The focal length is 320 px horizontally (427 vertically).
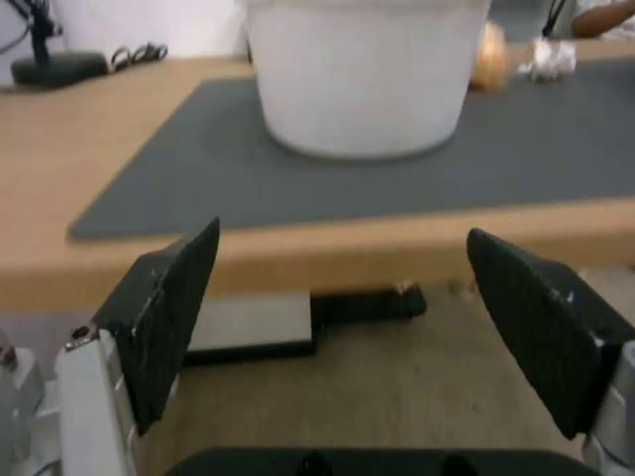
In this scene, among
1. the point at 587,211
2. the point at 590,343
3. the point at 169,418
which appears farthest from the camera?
the point at 169,418

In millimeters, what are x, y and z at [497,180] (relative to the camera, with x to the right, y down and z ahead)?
(127, -30, 224)

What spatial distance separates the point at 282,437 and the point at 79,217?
89.3 centimetres

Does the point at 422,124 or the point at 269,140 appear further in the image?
the point at 269,140

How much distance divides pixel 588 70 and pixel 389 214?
19.92 inches

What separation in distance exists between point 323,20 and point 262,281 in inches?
5.20

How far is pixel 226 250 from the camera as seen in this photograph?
0.18 m

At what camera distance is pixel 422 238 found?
7.17 inches

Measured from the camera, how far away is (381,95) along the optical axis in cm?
22.9

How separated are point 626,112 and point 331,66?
321 millimetres

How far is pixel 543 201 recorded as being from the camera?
203mm

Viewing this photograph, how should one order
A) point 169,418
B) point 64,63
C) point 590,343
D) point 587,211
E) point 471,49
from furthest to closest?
point 169,418, point 64,63, point 471,49, point 587,211, point 590,343

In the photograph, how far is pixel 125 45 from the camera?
28.94 inches

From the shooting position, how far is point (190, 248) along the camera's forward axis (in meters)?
0.10

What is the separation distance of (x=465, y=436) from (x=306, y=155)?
3.108 ft

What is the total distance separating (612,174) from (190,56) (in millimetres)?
777

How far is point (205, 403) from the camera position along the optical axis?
1065 millimetres

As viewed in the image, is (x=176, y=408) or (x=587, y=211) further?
(x=176, y=408)

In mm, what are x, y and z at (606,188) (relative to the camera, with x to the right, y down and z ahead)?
(193, -25, 212)

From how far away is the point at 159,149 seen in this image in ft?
0.96

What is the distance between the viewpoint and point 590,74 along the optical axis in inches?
18.58

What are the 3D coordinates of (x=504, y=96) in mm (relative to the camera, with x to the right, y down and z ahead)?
(227, -129, 385)

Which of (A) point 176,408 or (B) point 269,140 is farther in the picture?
(A) point 176,408
